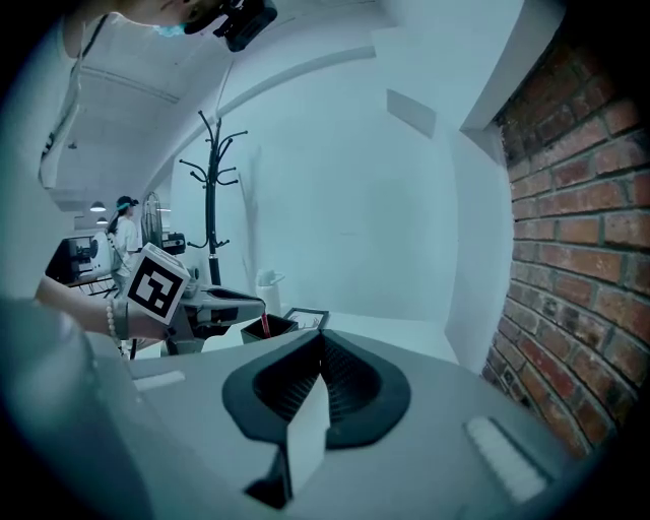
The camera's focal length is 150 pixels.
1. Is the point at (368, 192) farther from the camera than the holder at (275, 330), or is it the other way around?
The point at (368, 192)
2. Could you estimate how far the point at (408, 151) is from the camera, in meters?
About 0.497 m
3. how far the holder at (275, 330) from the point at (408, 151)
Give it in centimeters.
About 75.7 cm
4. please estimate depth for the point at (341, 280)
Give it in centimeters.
About 66.1 cm
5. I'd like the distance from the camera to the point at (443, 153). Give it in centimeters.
About 38.1 cm
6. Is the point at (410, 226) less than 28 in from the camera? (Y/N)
Y
